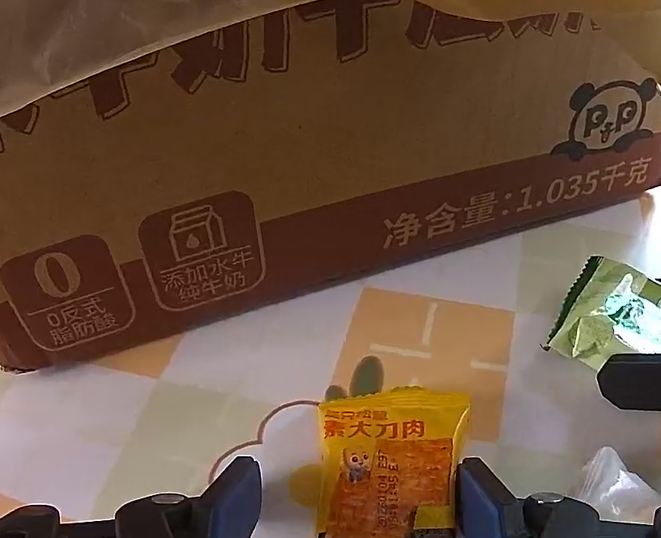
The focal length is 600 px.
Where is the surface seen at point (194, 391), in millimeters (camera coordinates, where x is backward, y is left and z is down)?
(-185, 43, 38)

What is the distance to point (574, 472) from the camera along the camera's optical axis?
0.527 feet

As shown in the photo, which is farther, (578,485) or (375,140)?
(375,140)

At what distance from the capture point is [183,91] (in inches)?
5.71

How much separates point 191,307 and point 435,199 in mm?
89

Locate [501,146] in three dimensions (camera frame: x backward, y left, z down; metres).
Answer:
(-0.197, -0.057, -0.042)

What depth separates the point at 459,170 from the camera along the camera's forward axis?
19.8 cm

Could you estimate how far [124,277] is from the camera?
0.176 m

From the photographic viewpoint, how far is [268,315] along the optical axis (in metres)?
0.208

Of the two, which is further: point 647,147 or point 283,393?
point 647,147

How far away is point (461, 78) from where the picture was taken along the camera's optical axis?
0.172 m

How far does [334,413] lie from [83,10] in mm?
118

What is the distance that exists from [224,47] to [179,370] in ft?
0.339

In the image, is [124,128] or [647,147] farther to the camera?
[647,147]

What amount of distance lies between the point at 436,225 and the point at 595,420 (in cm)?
8.7

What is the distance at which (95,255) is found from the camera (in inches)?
6.57

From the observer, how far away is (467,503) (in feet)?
0.395
